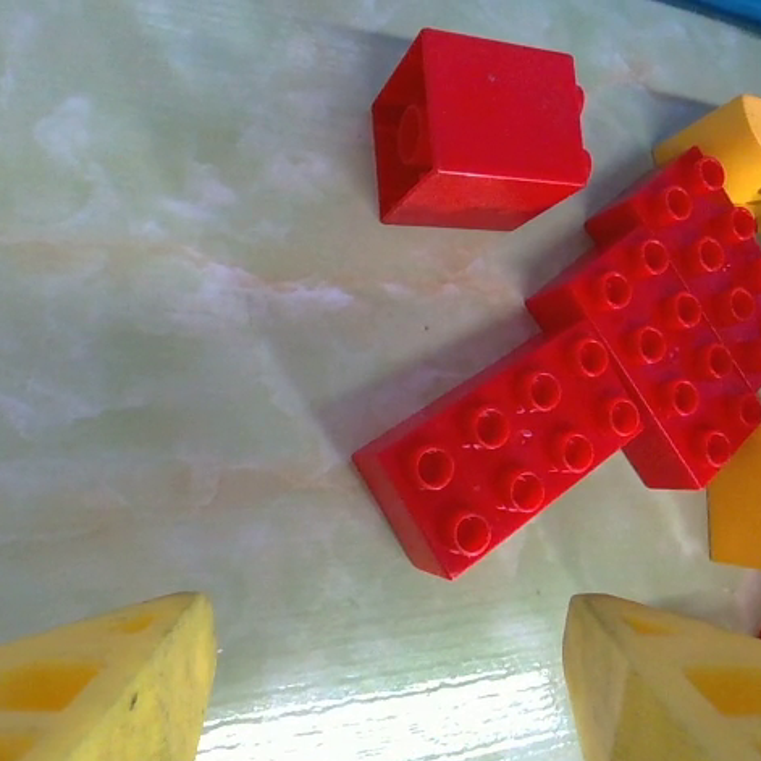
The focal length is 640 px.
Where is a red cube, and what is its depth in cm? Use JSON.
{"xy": [479, 120], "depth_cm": 13.4}
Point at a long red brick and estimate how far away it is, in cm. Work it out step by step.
Pixel: (503, 459)
Edge pixels: (391, 524), (621, 374)
Apparent span = sqrt((621 - 391)^2 + (524 - 374)^2) = 275 px
Physical span ≈ 6.6 cm
Depth = focal length * physical span / apparent span = 640 * 6.6 / 275 = 15.4 cm
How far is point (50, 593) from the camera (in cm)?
12.3
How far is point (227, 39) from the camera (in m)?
0.149
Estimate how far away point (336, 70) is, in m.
0.158
